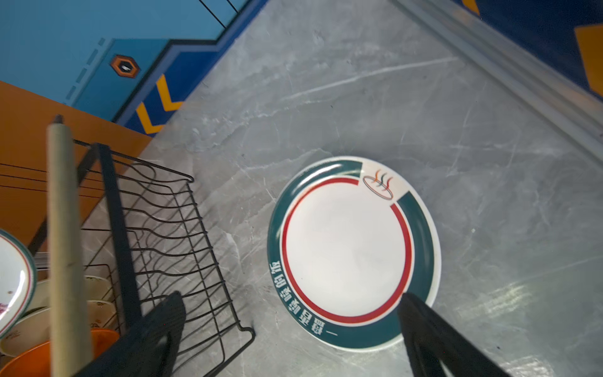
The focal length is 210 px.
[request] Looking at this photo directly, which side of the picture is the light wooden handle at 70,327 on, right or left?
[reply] left
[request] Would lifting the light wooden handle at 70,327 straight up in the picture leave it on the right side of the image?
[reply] no
